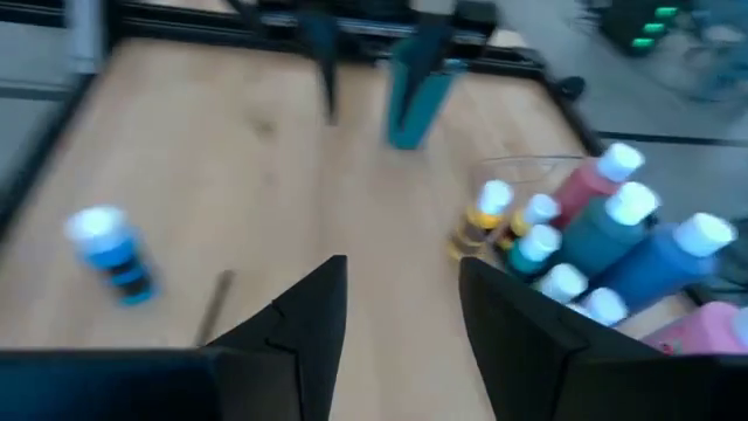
Prompt: If you cut out the taller pink bottle seen at (603,173) and the small blue white-capped paint bottle seen at (99,233) and pasted them in a row reversing their left-to-right order, which would be leftmost, the taller pink bottle seen at (603,173) or the small blue white-capped paint bottle seen at (99,233)?
Response: the taller pink bottle

Prompt: In the camera image, which way does the gripper travel when it goes straight from the small blue white-capped paint bottle seen at (99,233) over to the yellow bottle seen at (482,218): right or left?
Response: right

Prompt: If you rotated the image a half turn, which side of the yellow bottle seen at (482,218) would the taller pink bottle seen at (603,173) be on, right or left?
Response: left

